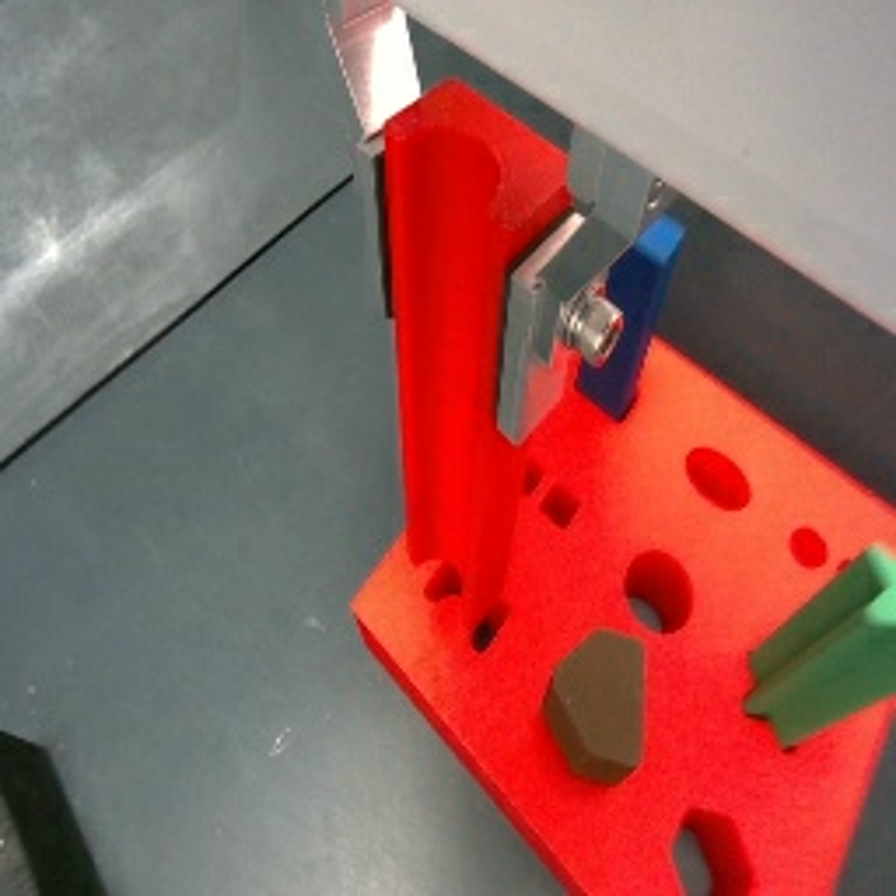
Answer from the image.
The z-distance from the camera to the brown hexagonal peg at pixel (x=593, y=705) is 22.0 centimetres.
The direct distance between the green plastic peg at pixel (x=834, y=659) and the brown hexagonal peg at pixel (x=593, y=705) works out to 9.1 centimetres.
